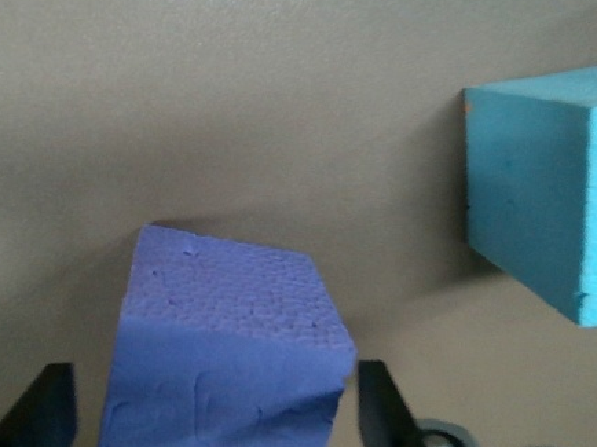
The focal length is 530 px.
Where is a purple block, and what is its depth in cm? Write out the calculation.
Location: (235, 352)
Edges: (112, 364), (336, 406)
Span in pixels = sqrt((336 - 112)^2 + (406 - 364)^2) = 228 px
Actual span ≈ 5.7 cm
Depth = focal length * actual span / span in pixels = 530 * 5.7 / 228 = 13.2 cm
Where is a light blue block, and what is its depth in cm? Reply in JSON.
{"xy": [577, 156], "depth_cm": 13.2}
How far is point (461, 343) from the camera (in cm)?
20.4
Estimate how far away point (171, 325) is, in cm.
12.6
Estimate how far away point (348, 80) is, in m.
0.174
